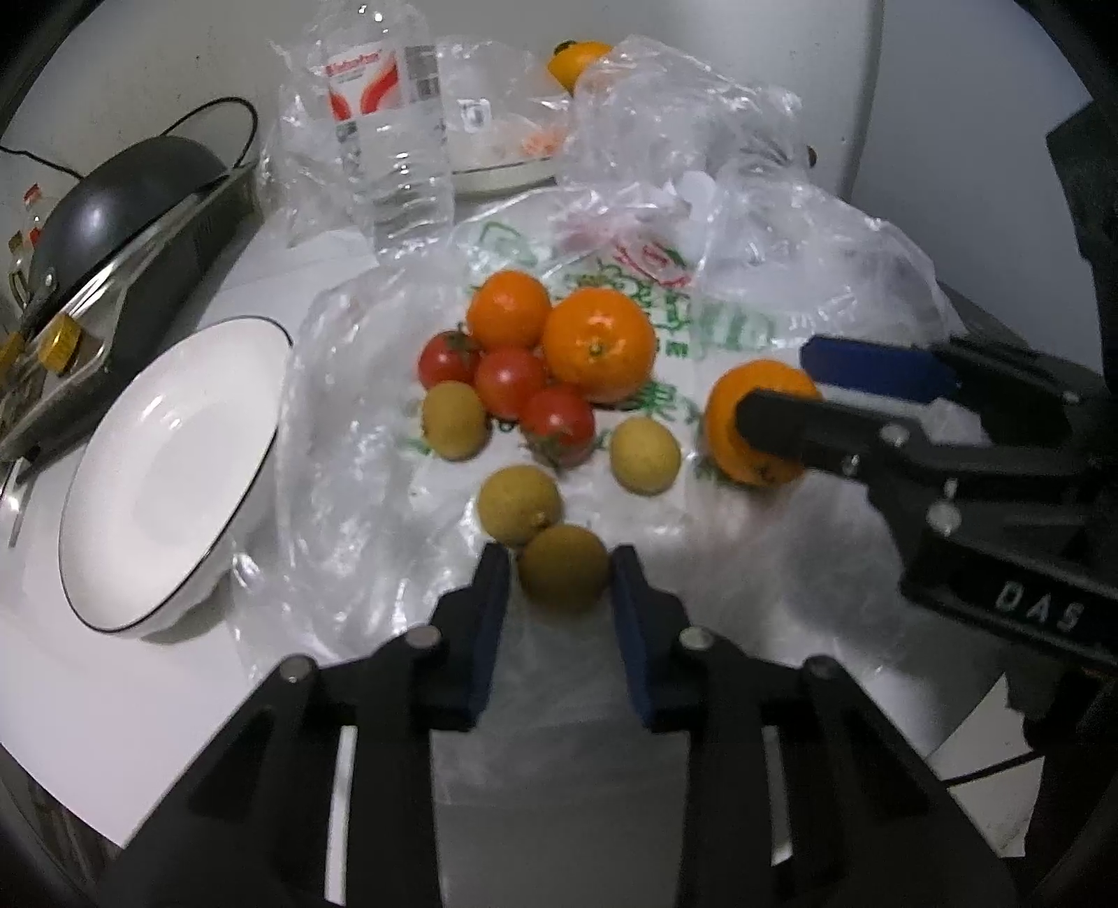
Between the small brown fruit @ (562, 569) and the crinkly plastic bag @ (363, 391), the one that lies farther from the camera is the crinkly plastic bag.
